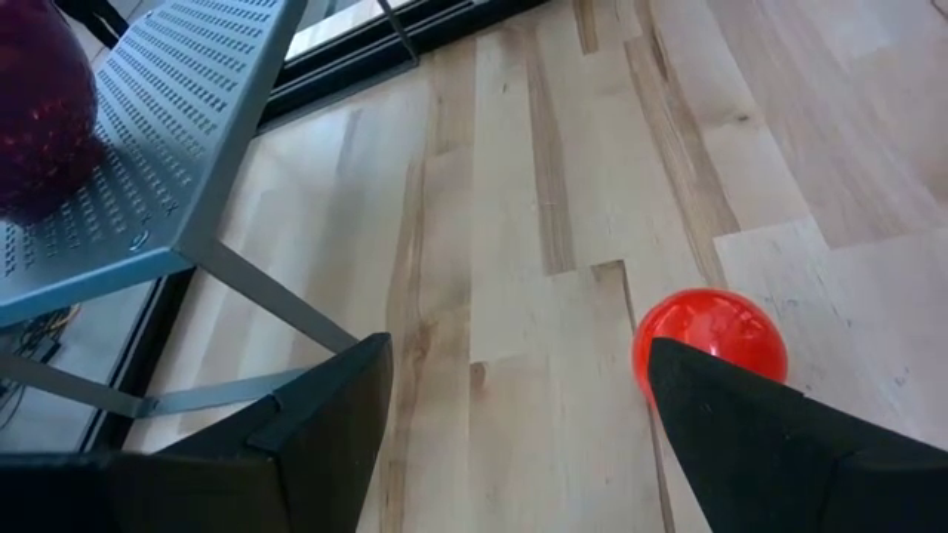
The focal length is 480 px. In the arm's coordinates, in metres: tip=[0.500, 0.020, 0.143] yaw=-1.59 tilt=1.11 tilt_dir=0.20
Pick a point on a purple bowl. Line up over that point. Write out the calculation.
Purple bowl: at (51, 148)
Going straight down, the gripper lands at: (625, 498)
Error right in the image ≈ -0.210 m
Error up in the image ≈ 0.133 m
Image right, in the arm's axes = (cos(yaw), sin(yaw)) = (cos(-1.59), sin(-1.59)) = (-0.019, -1.000)
Image up, in the arm's axes = (-sin(yaw), cos(yaw)) = (1.000, -0.019)
Move = error right × image right + error up × image up = -0.210 × (-0.019, -1.000) + 0.133 × (1.000, -0.019) = (0.137, 0.207) m
New position = tip + move = (0.500, 0.020) + (0.137, 0.207) = (0.637, 0.227) m
Distance to move = √(0.137² + 0.207²) = 0.248 m
Lined up before moving (within 0.02 m)? 0.248 ≥ 0.02, so no
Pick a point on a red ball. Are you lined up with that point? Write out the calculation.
Red ball: at (705, 317)
Going straight down, the gripper lands at: (625, 498)
Error right in the image ≈ 0.047 m
Error up in the image ≈ 0.045 m
Image right, in the arm's axes = (cos(yaw), sin(yaw)) = (cos(-1.59), sin(-1.59)) = (-0.019, -1.000)
Image up, in the arm's axes = (-sin(yaw), cos(yaw)) = (1.000, -0.019)
Move = error right × image right + error up × image up = 0.047 × (-0.019, -1.000) + 0.045 × (1.000, -0.019) = (0.044, -0.048) m
New position = tip + move = (0.500, 0.020) + (0.044, -0.048) = (0.544, -0.028) m
Distance to move = √(0.044² + (-0.048)²) = 0.065 m
Lined up (within 0.02 m)? 0.065 ≥ 0.02, so no
